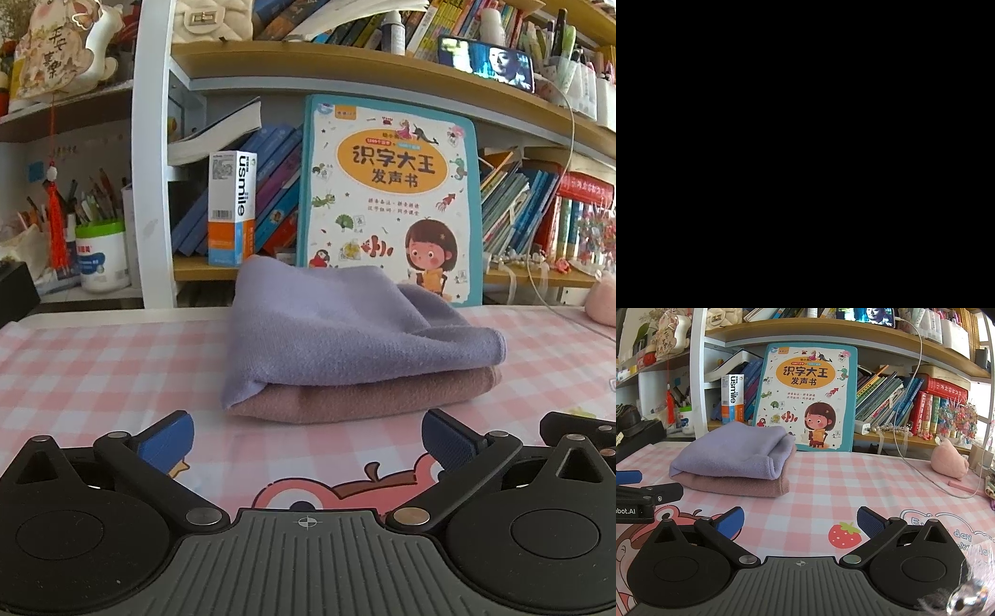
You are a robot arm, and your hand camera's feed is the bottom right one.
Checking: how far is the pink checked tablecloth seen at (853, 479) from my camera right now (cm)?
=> ~30 centimeters
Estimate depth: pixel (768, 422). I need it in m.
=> ~0.42 meters
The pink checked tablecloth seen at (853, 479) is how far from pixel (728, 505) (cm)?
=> ~21 centimeters
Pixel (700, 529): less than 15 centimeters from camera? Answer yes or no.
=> yes
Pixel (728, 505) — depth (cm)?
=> ~22 centimeters
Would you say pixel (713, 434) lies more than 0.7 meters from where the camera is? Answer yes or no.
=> no
